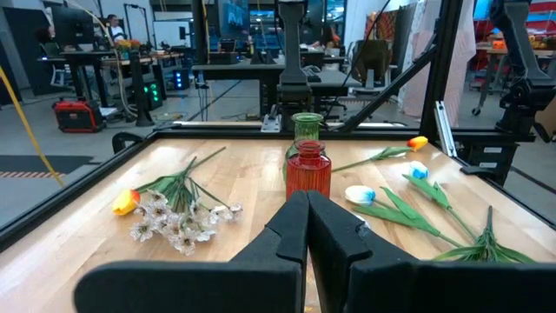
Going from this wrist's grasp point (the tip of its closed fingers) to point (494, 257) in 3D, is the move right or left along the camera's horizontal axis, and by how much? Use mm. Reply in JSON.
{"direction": "right", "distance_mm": 230}

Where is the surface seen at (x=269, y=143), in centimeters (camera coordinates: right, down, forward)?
(-2.7, -4.3, 74.6)

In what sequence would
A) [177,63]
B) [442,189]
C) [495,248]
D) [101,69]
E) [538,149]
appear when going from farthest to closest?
[177,63]
[101,69]
[538,149]
[442,189]
[495,248]

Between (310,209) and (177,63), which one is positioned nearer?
(310,209)

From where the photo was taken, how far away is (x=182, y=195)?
1.526ft

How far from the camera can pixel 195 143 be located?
73.7 cm

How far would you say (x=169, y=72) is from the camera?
6.01 meters

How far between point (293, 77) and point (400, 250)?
0.70 meters

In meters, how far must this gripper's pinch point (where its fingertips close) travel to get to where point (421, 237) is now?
0.33

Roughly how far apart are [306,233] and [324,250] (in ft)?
0.04

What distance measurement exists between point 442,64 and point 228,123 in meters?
0.60

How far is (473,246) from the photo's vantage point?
325 millimetres

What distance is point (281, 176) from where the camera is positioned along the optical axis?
557 mm

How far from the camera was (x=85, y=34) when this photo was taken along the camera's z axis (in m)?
4.04

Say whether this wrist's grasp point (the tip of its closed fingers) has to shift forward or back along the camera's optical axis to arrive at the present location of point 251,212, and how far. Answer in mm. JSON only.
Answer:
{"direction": "forward", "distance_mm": 327}

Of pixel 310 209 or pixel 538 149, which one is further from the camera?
pixel 538 149

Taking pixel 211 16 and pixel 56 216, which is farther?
pixel 211 16

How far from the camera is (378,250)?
0.204 feet

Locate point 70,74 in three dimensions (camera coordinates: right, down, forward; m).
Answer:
(-3.098, -1.260, 4.124)

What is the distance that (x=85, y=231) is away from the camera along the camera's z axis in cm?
39.0

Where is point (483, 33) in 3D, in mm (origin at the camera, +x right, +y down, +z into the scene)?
(3509, -2171, 4799)

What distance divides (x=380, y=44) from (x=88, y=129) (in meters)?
4.28

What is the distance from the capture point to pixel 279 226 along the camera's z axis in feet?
0.25

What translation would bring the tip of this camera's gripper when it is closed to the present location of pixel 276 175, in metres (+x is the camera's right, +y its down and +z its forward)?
(-0.017, 0.012, 0.452)

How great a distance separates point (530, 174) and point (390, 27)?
108.47 inches

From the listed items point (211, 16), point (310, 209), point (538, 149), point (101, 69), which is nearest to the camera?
point (310, 209)

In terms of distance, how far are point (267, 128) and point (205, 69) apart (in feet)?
2.43
